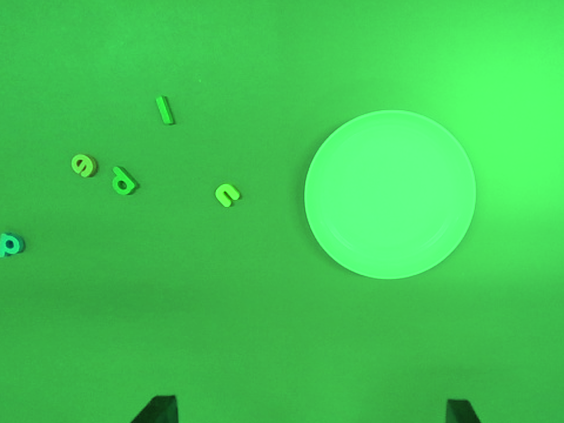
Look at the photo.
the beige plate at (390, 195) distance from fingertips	406 millimeters
